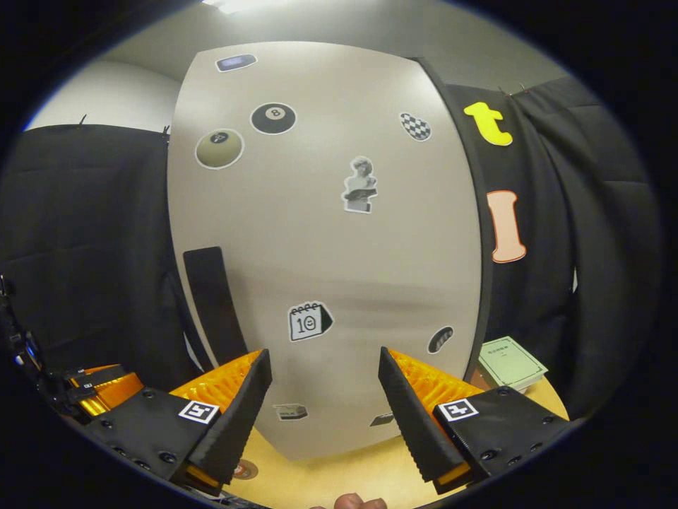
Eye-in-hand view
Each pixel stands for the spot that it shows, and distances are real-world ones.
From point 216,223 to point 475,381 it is 74.2 centimeters.
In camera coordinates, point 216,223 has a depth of 18.6 centimeters.
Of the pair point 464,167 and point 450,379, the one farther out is point 464,167.
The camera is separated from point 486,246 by 26.4 centimeters.
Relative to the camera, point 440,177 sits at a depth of 24.0 centimeters.
